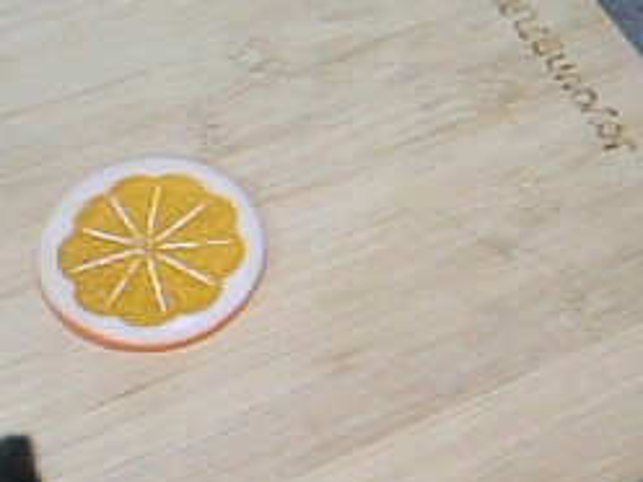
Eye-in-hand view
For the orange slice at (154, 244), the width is six centimetres.
